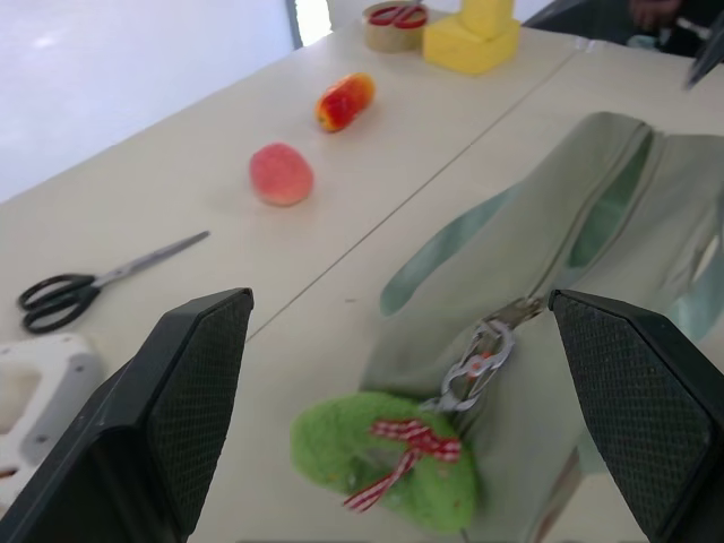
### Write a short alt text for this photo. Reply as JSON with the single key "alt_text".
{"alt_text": "A robot gripper's view of a pale table with a grey-green bag, a fuzzy green plush, scissors and fruit-like objects"}

### Find the distance between the spot at (684,257) and the camera.
19.3 cm

### How far is the green plush keychain at pixel (390,456) from me, looking through this camera?
15.7 cm

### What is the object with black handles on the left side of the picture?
It is a pair of scissors.

### The spot at (359,132) is how far from the green plush keychain at pixel (390,456)?
45.6 cm

### Which of the spot at (359,132) and the spot at (416,212) is the camera farther from?
the spot at (359,132)

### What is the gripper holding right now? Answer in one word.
Nothing

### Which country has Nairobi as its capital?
Kenya

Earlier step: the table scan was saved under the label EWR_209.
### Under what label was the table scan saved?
EWR_209

